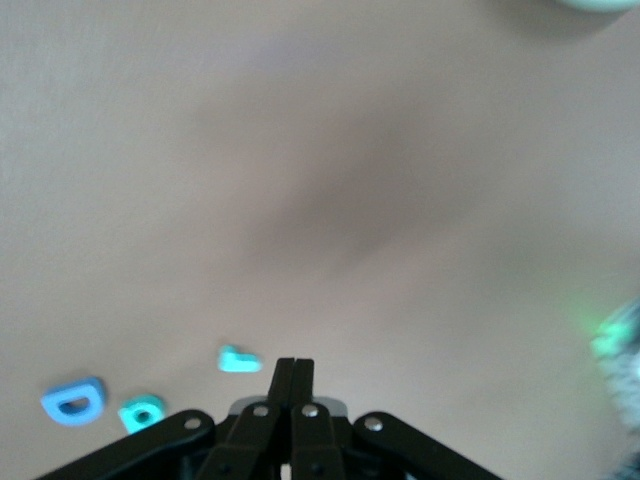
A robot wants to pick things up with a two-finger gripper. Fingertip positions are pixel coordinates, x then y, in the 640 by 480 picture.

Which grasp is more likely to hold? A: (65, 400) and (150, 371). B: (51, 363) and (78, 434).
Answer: B

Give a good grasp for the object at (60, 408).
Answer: [[31, 412], [121, 385]]

